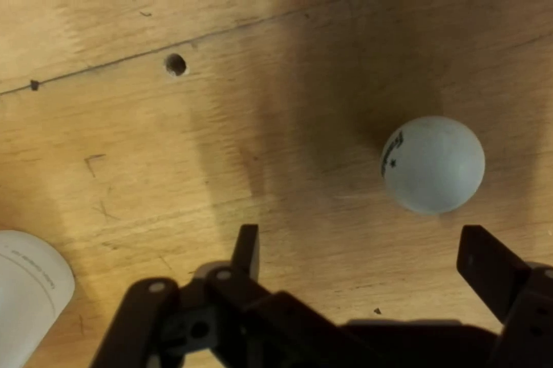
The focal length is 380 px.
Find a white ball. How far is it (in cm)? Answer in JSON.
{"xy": [433, 164], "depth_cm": 13.6}
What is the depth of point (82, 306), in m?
0.230
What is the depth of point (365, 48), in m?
0.160
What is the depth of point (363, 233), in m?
0.195
